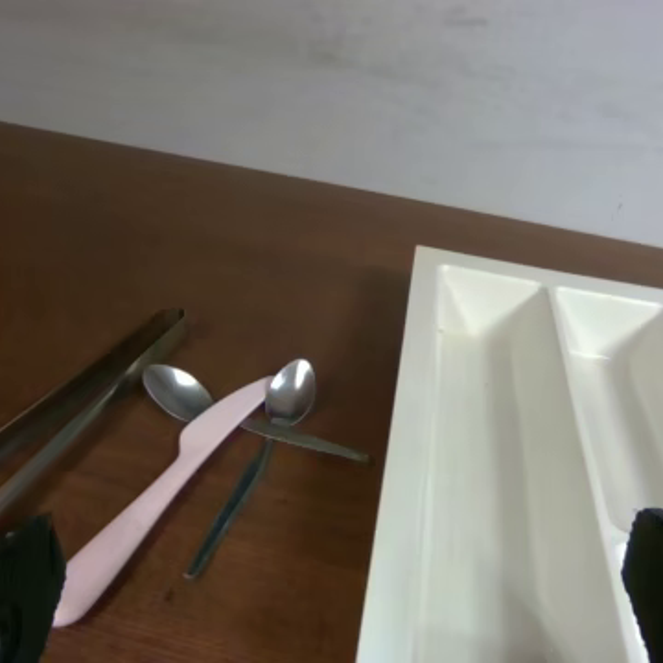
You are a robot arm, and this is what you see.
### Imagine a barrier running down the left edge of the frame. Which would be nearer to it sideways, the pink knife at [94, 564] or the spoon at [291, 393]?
the pink knife

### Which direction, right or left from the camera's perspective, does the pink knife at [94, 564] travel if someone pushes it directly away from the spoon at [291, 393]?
left

